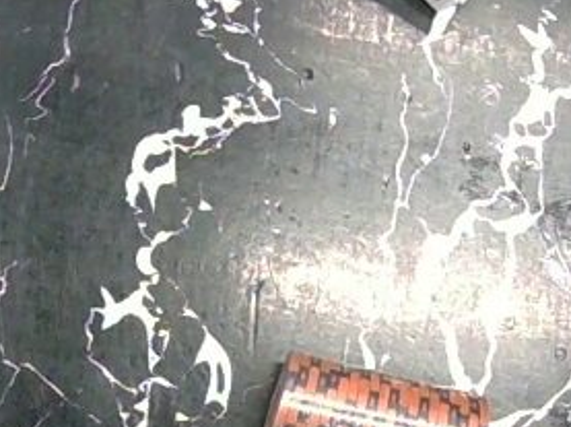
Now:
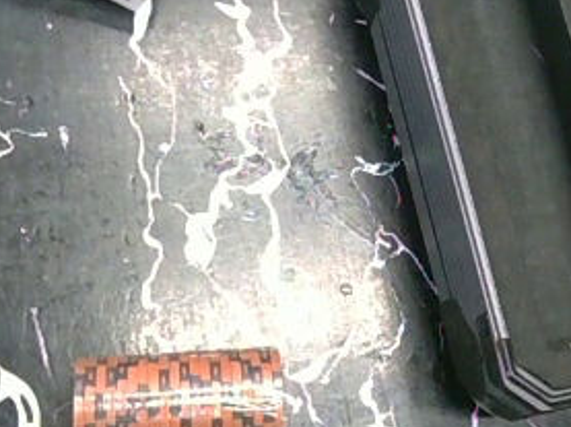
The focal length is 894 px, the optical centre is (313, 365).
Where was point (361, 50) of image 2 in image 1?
out of view
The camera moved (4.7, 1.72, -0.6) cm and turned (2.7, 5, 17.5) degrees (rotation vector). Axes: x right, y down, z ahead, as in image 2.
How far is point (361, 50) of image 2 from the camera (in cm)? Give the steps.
Same point in image 1: out of view, so can't triangulate
Depth ≈ 35.8 cm
